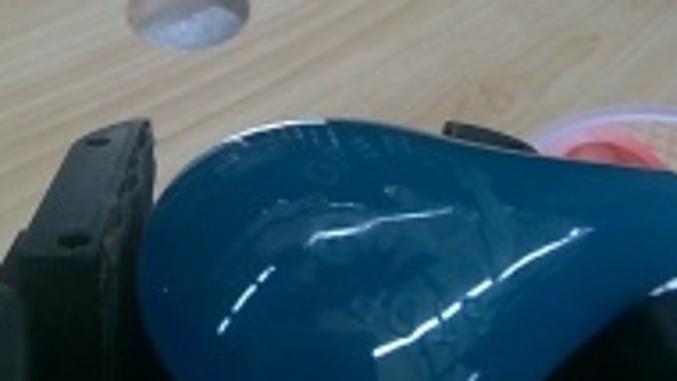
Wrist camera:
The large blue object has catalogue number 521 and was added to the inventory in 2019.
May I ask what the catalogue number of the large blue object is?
Its catalogue number is 521.

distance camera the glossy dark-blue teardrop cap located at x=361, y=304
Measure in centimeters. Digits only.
7.1

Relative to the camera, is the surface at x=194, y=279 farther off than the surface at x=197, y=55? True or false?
False

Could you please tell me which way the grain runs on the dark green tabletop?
The tabletop is light tan, not dark green.

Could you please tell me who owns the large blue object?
I'm sorry, but the photo can't tell me who owns it.

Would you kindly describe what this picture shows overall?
A shiny, rounded blue object that narrows toward the right fills much of the view, with black gripper parts beside it. Behind it is a surface with a wood-grain look, with a pale round shape near the top. Something pinkish-red with a pale curved rim is partly visible at the right edge.

